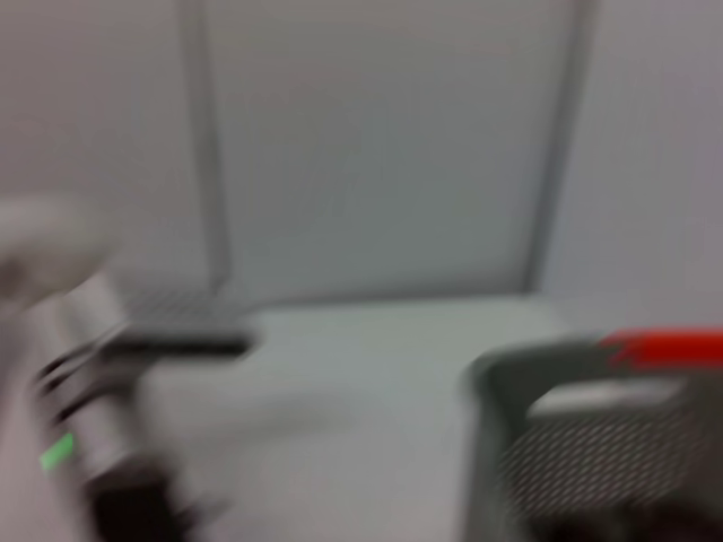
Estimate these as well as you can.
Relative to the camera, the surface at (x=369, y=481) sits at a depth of 55.7 centimetres.
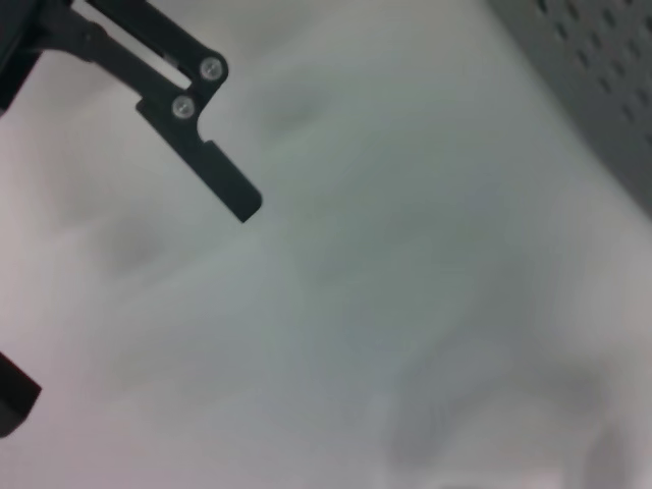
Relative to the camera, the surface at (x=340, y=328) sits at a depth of 20.8 centimetres.
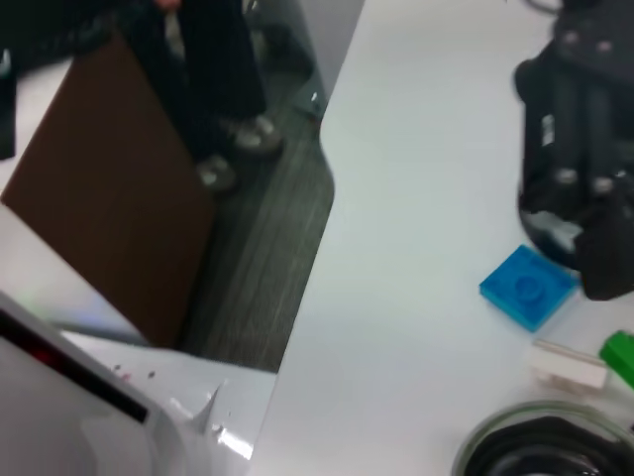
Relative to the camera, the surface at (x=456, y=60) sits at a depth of 39.5 centimetres.
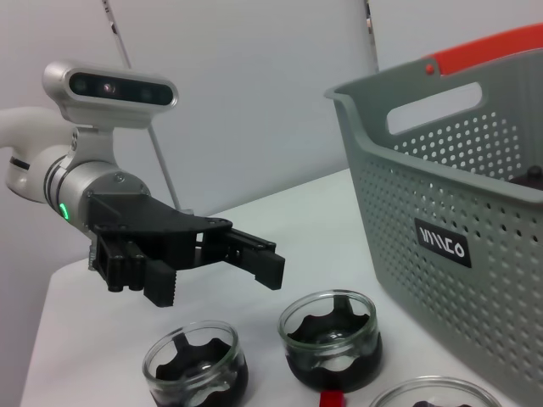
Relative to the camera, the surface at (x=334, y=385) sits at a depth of 36.7 centimetres.
